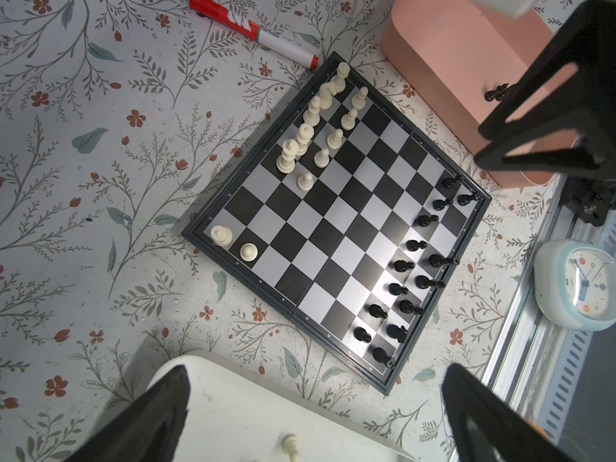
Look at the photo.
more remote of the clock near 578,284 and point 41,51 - The clock near 578,284
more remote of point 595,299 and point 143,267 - Point 595,299
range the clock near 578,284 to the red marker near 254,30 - 470 mm
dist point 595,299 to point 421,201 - 250 mm
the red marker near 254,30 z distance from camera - 286 mm
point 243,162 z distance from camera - 260 mm
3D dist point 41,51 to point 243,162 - 215 mm
